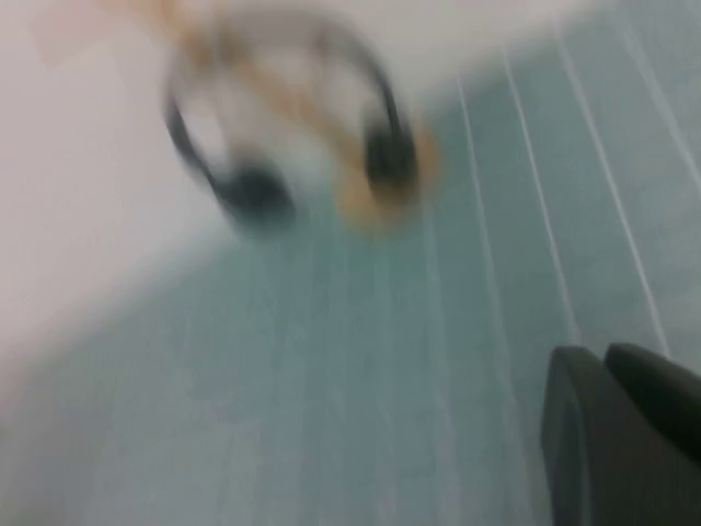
Find the depth of point (513, 274). I need it in cm. Number only.
36.8
how far away is point (454, 249) from the camera in this shot
I need it in cm. Number only.
39.5
Depth of point (586, 25) from the viewer in cm? Number only.
40.5
